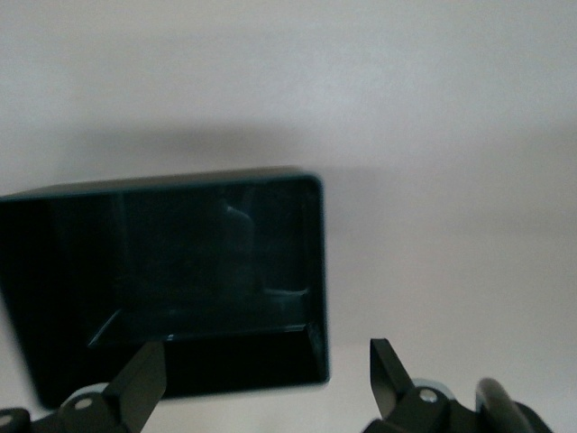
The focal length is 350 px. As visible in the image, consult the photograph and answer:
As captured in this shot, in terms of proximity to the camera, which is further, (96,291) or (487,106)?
(96,291)

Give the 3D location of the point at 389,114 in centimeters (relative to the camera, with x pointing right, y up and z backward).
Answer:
(11.5, 12.0, -40.2)

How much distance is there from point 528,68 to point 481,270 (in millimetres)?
253

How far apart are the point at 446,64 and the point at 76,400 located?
1.431 ft

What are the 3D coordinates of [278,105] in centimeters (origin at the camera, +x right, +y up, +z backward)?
(-1.4, 12.6, -39.4)

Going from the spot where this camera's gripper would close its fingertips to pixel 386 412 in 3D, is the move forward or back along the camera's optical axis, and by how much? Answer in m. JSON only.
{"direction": "back", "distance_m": 0.041}

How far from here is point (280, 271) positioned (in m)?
0.443

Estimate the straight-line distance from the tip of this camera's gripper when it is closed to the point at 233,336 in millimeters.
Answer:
315

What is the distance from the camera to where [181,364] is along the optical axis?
0.408 m

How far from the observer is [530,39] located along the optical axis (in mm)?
385

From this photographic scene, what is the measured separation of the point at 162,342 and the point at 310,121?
0.335 m

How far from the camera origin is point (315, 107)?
1.300ft

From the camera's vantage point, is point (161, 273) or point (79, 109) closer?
point (79, 109)

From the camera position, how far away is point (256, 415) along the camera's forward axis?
1.720 ft

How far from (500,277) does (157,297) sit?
18.12 inches

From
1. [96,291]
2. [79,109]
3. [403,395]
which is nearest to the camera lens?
[403,395]

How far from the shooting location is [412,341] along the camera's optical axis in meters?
0.497

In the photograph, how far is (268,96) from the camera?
15.37 inches

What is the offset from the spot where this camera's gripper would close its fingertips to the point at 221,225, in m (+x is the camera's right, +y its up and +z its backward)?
(-0.073, 0.051, -0.257)

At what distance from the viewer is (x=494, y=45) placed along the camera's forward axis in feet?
1.264

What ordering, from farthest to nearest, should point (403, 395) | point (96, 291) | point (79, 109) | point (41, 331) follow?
point (96, 291)
point (79, 109)
point (41, 331)
point (403, 395)

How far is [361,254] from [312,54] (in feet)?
0.814

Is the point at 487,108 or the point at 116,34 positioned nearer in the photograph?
the point at 116,34

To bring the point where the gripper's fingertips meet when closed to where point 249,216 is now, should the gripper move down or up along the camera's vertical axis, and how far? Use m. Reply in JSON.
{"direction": "up", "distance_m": 0.062}

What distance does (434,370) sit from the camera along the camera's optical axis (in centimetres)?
51.5

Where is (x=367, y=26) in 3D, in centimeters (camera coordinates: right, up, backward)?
(8.3, 20.6, -37.4)
